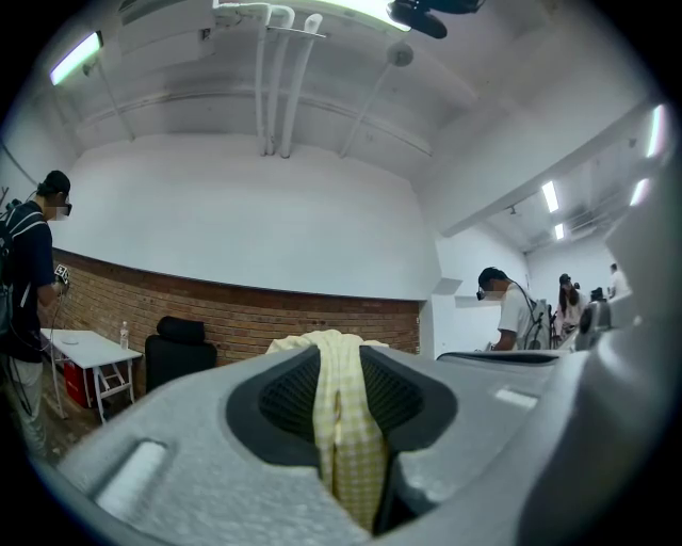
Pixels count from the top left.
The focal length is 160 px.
Seen from the camera, pixel (403, 197) lies further off than pixel (445, 322) by about 0.4 meters.
Looking through the camera, pixel (356, 241) is about 1.5 meters away.
Pixel (445, 322) and pixel (356, 241) are 1.3 meters apart.
The 3D distance between pixel (403, 197) and pixel (454, 182) comes to 0.6 meters.
Going straight from pixel (355, 154) to pixel (298, 326) covers 2.0 meters.
Seen from the camera, pixel (390, 208) lies at a depth of 1.7 meters.
